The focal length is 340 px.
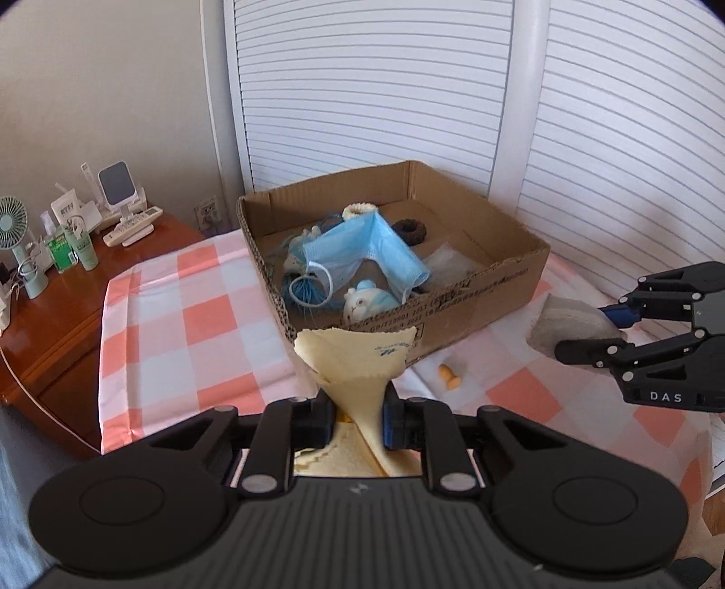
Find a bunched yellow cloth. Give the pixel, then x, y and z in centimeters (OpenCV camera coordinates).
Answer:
(357, 357), at (0.0, 2.3, 14.6)

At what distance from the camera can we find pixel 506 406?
0.26m

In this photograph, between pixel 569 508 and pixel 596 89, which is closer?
pixel 569 508

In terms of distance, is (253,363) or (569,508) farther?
(253,363)

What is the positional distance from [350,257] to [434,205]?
184mm

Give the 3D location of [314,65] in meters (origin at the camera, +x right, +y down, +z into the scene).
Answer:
(-0.094, -0.515, 0.588)

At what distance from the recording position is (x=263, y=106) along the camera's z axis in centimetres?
75.2

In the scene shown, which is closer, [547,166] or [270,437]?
[270,437]

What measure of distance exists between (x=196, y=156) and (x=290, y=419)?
995 millimetres

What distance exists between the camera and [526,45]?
12.31 inches

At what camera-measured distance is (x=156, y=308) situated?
33.8cm

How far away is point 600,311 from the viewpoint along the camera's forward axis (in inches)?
7.98

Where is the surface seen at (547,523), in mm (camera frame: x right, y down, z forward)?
(33, 38, 43)

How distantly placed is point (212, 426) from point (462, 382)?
0.24 m

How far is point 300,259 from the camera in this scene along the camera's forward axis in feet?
1.11

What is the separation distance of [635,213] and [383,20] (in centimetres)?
52.3

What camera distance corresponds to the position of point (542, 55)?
0.31 metres

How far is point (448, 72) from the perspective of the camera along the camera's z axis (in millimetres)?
445
